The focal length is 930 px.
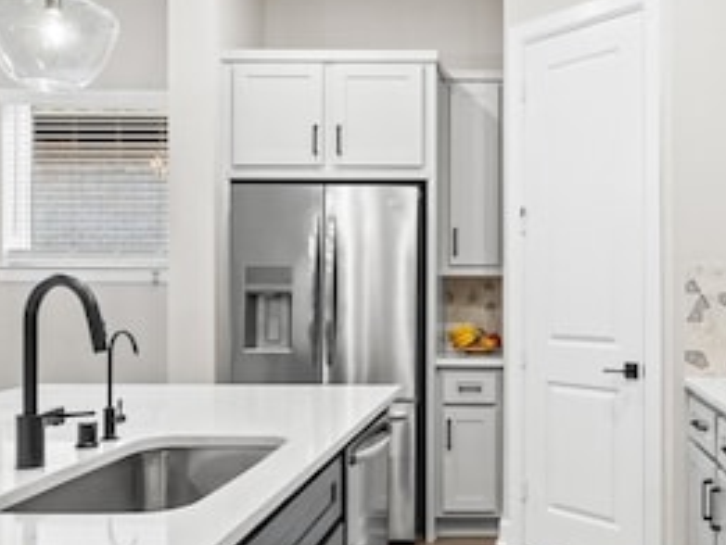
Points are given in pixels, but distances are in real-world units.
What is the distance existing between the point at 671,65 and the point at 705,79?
5.8 inches

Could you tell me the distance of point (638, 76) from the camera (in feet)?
12.4

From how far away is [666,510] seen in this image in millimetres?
3609

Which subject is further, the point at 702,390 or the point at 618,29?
the point at 618,29

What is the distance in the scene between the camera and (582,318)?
403 centimetres

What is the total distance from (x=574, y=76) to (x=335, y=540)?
252cm

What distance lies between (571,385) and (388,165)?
4.98 ft

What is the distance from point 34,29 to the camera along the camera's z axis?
2.89 m

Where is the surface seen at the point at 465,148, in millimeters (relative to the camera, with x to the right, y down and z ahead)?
(560, -658, 4951)

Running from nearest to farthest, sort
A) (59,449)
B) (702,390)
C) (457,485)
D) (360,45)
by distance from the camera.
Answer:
(59,449)
(702,390)
(457,485)
(360,45)

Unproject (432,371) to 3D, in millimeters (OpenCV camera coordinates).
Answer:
(362, 495, 4687)

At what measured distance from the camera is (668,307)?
142 inches

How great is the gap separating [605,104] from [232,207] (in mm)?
1970

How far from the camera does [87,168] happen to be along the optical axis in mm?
5991

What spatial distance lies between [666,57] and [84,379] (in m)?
3.91

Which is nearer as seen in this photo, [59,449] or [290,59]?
[59,449]

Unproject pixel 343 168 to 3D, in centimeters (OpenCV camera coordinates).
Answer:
(-8, -53, 489)

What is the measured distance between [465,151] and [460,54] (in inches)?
32.8

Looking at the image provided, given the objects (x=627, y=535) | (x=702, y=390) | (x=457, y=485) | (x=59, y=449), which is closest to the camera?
(x=59, y=449)

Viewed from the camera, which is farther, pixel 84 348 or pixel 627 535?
pixel 84 348

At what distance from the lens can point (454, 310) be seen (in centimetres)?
531

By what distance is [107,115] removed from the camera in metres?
5.96

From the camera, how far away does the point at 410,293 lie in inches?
182
